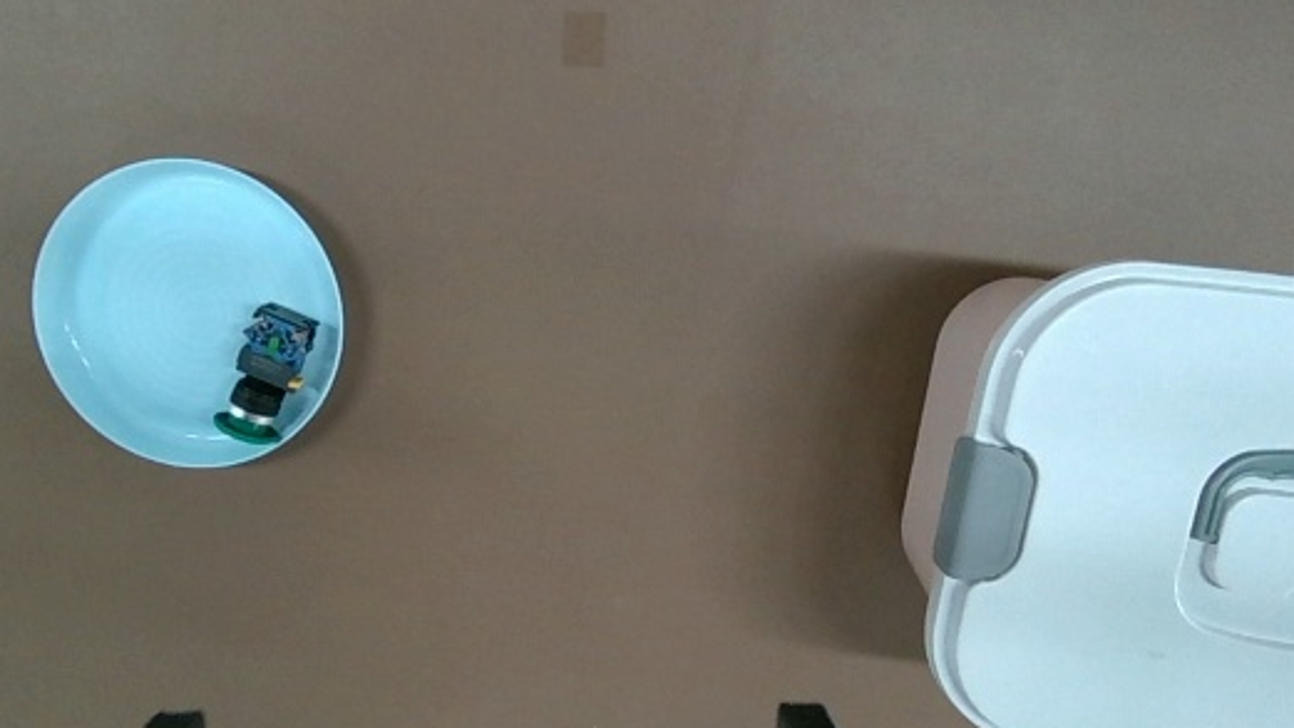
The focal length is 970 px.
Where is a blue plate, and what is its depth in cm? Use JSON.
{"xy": [162, 259], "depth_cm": 57.0}
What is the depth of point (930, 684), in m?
0.621
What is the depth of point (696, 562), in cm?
60.7
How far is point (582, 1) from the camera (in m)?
0.535
